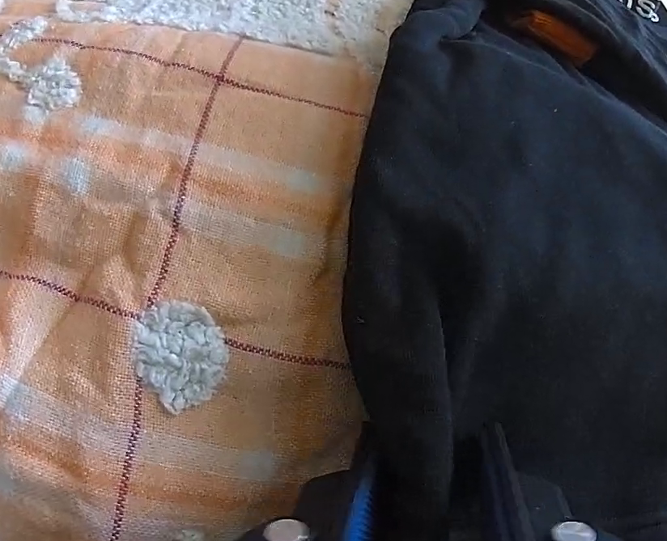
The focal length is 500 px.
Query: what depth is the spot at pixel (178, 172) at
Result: Its depth is about 124 mm.
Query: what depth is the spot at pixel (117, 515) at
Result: Its depth is about 94 mm.
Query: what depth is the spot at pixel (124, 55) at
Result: Its depth is about 133 mm.
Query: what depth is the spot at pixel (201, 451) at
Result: Its depth is about 105 mm.
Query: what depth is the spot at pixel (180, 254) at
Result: Its depth is about 117 mm.
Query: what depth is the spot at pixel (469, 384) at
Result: Its depth is about 117 mm.
